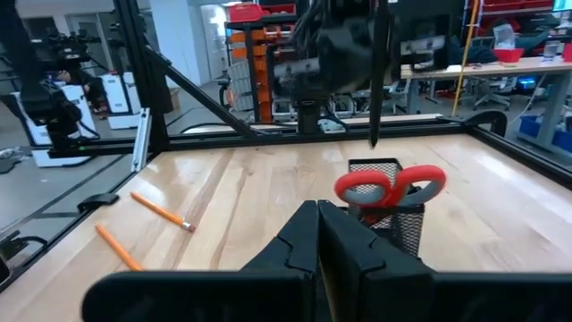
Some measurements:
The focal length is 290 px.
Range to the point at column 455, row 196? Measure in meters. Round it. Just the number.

0.43

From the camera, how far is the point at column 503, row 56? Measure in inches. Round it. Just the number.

94

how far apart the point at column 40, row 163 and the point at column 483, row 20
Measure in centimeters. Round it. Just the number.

544

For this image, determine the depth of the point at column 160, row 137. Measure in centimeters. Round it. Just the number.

68

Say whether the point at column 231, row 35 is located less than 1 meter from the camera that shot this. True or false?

false

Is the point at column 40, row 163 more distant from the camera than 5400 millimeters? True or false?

false

